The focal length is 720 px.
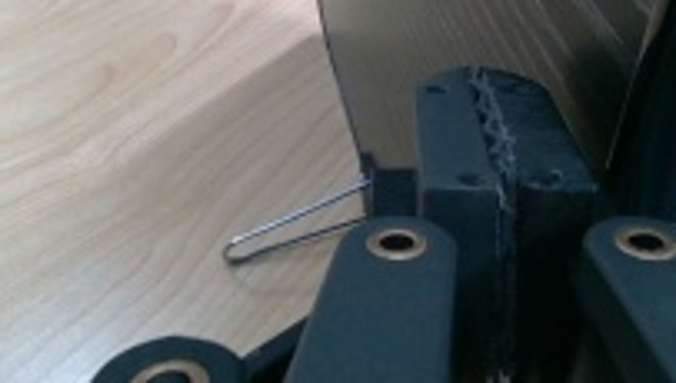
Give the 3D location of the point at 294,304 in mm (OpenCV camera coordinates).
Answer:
(-17, 46, 307)

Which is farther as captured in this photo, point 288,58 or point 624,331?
point 288,58

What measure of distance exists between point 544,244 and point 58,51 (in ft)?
1.12

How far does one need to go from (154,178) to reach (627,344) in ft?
0.95

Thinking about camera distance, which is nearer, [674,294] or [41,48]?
[674,294]

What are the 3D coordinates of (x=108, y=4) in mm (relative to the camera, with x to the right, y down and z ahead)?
(-127, -104, 403)

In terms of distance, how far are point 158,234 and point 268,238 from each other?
46 millimetres

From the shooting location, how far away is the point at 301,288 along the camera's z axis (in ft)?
1.03

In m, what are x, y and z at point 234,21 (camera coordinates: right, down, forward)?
(-0.060, -0.100, 0.421)

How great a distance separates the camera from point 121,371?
0.211 feet

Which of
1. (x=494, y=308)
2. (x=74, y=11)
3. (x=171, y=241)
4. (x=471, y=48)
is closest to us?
(x=494, y=308)

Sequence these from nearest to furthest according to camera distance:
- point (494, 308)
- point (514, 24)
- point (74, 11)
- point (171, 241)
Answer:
1. point (494, 308)
2. point (514, 24)
3. point (171, 241)
4. point (74, 11)

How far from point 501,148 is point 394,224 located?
0.02 meters

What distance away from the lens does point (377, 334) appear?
6.3cm

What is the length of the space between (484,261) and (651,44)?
0.03 meters

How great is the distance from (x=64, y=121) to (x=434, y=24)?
21.8 centimetres

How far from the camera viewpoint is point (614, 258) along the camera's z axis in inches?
2.78

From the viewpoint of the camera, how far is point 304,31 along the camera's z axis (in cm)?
43.0

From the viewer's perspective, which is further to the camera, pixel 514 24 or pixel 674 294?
pixel 514 24

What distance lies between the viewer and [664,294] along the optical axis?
0.212 feet

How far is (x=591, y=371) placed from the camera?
0.257 ft

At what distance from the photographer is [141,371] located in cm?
6.4

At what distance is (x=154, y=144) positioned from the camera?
34.6cm
